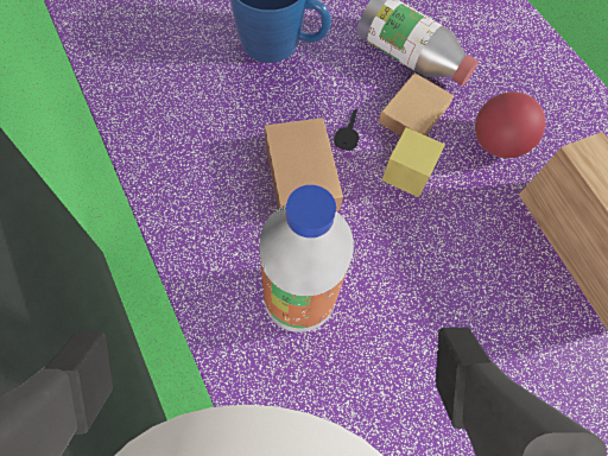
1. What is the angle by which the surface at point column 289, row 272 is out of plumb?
29 deg.
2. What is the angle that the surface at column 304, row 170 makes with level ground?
0 deg.
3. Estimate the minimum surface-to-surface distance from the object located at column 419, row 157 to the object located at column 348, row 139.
4.0 cm.
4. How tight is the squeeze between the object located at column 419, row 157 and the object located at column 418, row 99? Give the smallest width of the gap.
1.5 cm.
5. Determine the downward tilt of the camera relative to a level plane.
65 deg.
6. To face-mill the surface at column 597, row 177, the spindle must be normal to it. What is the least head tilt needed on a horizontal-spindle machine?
90 deg.
